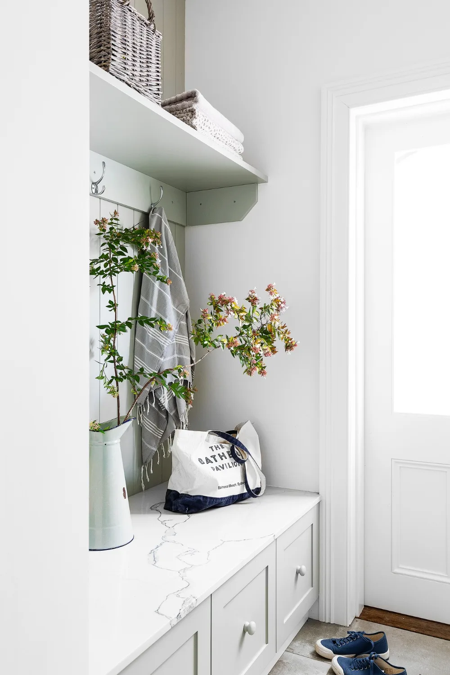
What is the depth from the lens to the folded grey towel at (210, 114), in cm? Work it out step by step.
Edges: (162, 102), (243, 139)
Actual size across the line of sight ≈ 27.4 cm
Size in pixels = √((243 - 162)² + (139 - 102)²) = 89 px
Focal length ≈ 520 px
Distance from the camera = focal length × actual size / size in pixels = 520 × 27.4 / 89 = 160.1 cm
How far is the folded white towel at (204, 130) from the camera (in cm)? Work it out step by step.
Edges: (167, 107), (240, 155)
Actual size across the line of sight ≈ 27.9 cm
Size in pixels = √((240 - 167)² + (155 - 107)²) = 87 px
Distance from the camera = focal length × actual size / size in pixels = 520 × 27.9 / 87 = 166.8 cm
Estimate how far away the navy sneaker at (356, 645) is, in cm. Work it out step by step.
Edges: (314, 646), (388, 645)
Actual size across the line of sight ≈ 23.4 cm
Size in pixels = √((388 - 314)² + (646 - 645)²) = 74 px
Distance from the camera = focal length × actual size / size in pixels = 520 × 23.4 / 74 = 164.4 cm
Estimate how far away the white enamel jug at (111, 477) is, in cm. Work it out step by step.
Edges: (112, 427), (111, 549)
Actual size across the line of sight ≈ 33.0 cm
Size in pixels = √((112 - 111)² + (549 - 427)²) = 122 px
Distance from the camera = focal length × actual size / size in pixels = 520 × 33.0 / 122 = 140.7 cm
